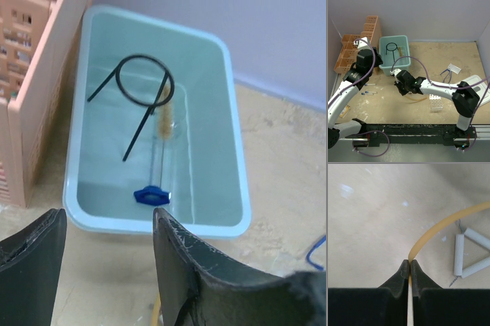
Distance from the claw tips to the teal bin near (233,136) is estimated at 27 cm.
